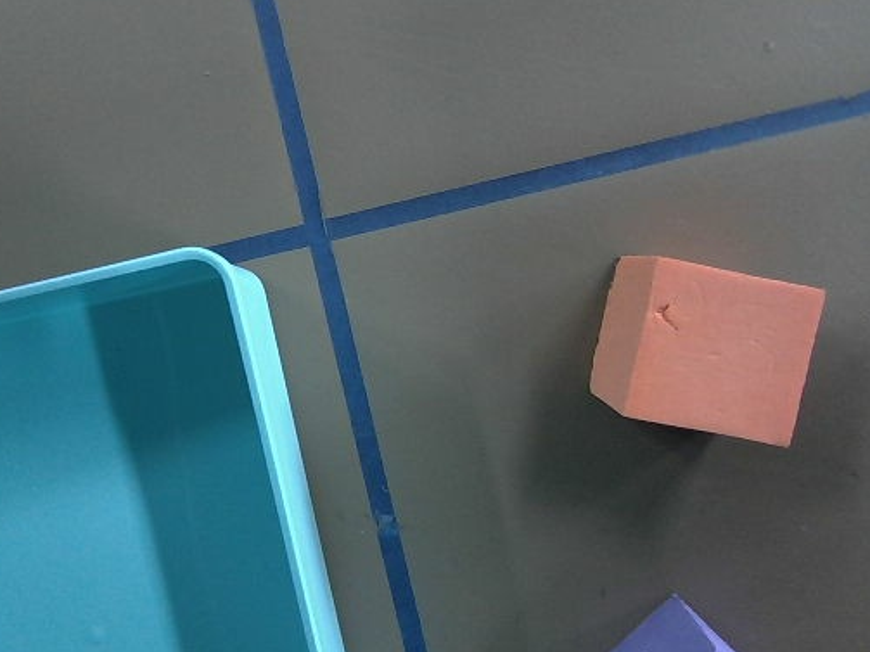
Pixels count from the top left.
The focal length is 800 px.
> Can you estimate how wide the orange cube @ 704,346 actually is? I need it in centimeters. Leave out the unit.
7.8
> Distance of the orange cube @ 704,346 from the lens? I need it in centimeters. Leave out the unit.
29.8
